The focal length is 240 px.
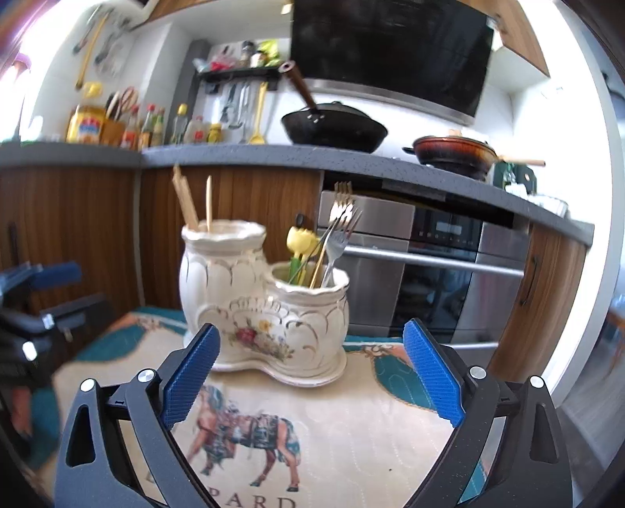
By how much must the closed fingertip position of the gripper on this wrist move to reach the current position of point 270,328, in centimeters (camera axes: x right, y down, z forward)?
(-3.8, 2.5, 7.3)

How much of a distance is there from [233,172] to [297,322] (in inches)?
15.63

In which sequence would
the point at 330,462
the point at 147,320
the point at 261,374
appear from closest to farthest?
1. the point at 330,462
2. the point at 261,374
3. the point at 147,320

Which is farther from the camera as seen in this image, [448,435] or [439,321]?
[439,321]

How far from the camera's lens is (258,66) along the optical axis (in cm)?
78.0

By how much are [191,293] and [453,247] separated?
52.2 cm

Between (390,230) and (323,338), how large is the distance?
13.69 inches

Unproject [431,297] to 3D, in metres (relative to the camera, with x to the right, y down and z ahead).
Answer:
(0.281, 0.095, 0.518)

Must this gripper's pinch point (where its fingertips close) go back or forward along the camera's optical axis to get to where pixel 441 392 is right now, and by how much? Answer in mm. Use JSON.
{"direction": "back", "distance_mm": 60}

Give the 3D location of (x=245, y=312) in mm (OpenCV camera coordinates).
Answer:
(-59, 48, 203)

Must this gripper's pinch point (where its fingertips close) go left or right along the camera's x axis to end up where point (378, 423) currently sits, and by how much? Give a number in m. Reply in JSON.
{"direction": "right", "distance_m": 0.060}

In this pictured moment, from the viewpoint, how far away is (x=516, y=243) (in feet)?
1.54

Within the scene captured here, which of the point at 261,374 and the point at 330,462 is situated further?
the point at 261,374

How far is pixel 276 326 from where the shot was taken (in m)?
0.20

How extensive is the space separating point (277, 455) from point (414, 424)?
0.430 ft

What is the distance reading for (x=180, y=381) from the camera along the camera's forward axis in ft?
0.22

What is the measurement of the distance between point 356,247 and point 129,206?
1.844 feet

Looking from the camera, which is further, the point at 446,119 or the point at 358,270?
the point at 446,119

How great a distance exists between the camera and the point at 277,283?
201 millimetres

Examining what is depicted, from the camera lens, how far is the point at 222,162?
444 mm

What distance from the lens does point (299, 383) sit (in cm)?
20.8

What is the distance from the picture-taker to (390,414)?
191 mm

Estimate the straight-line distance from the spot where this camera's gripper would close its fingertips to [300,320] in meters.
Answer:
0.07

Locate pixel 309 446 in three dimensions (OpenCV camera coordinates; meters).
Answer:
(-0.002, 0.156, 0.155)

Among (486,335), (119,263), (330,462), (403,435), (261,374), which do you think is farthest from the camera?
(486,335)

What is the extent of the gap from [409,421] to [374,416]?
37mm

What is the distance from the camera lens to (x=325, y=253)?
0.934ft
